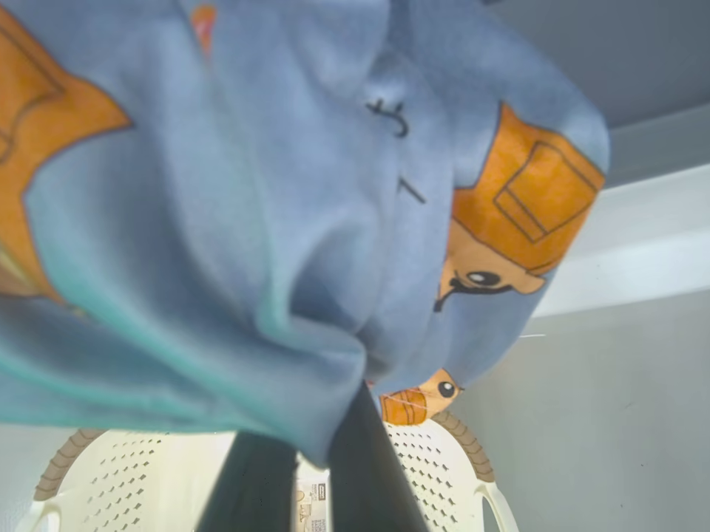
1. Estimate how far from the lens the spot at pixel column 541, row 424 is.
40.0 cm
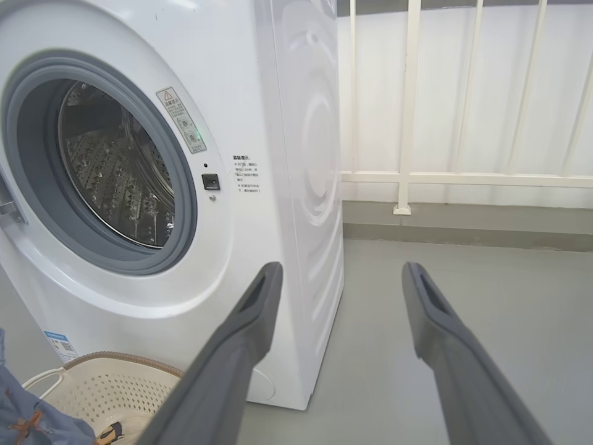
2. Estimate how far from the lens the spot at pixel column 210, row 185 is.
41.0 cm
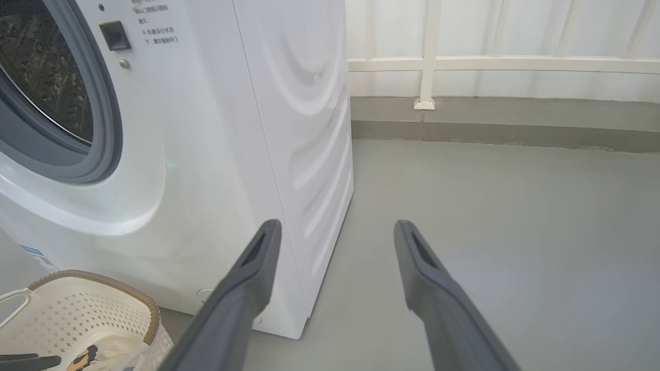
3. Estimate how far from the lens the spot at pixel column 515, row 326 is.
43.1 cm
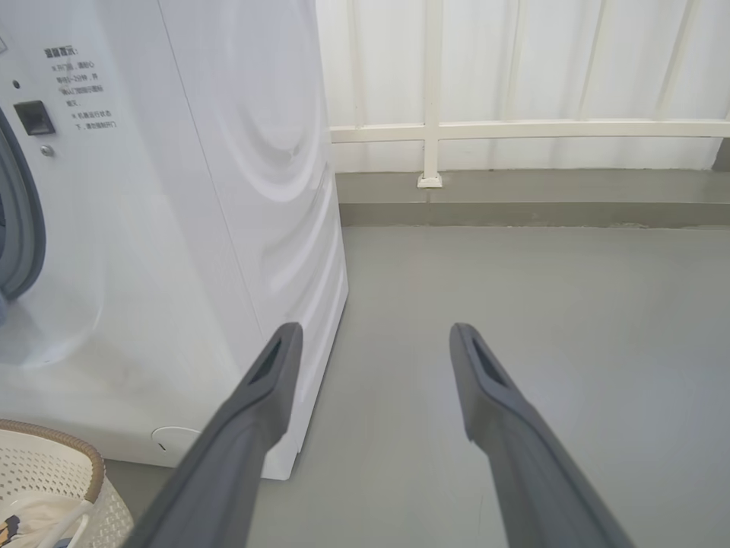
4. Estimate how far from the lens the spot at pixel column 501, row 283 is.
76.1 cm
